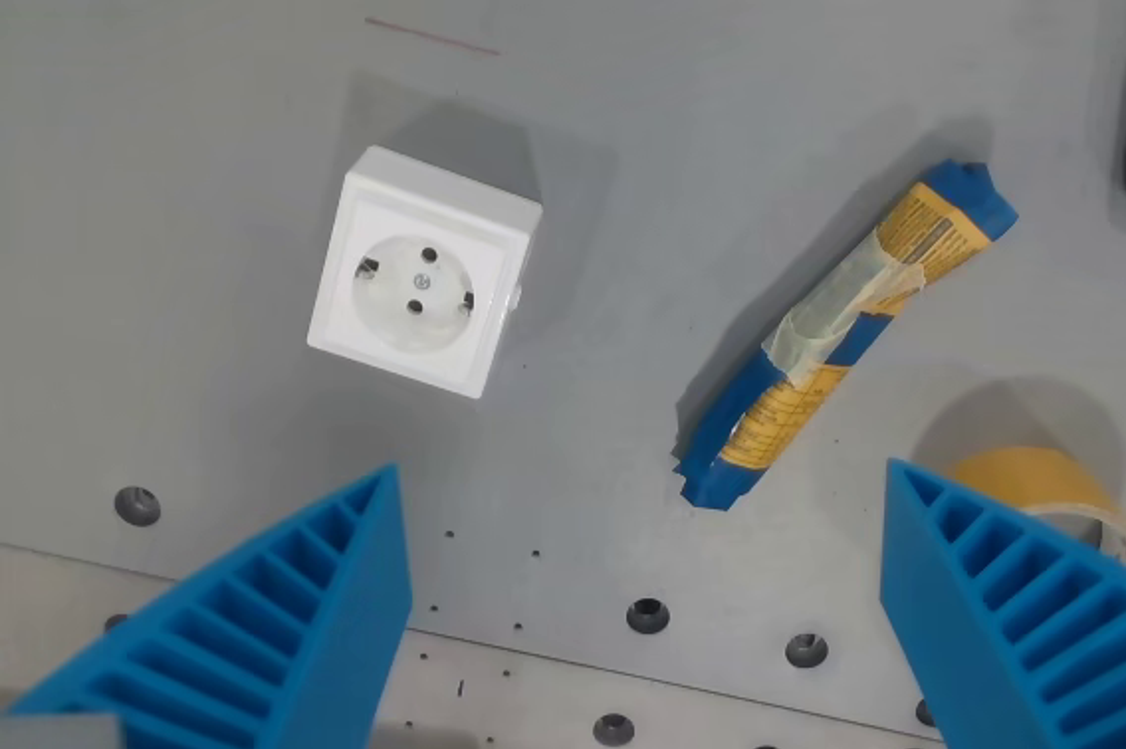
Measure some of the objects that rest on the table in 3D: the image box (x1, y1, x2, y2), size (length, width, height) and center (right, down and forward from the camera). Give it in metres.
- white power socket: [307, 147, 541, 398]; [0.062, 0.062, 0.051]; [-0.046, -0.037, 0.426] m

